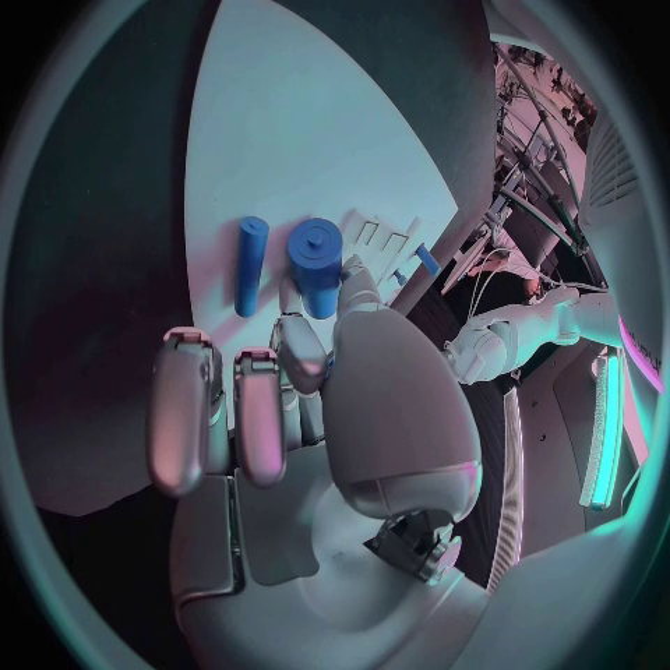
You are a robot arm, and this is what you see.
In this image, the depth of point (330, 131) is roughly 0.076 m.
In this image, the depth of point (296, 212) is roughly 0.101 m.
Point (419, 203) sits 0.178 m from the camera.
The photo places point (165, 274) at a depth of 0.073 m.
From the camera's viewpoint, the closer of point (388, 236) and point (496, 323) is point (388, 236).
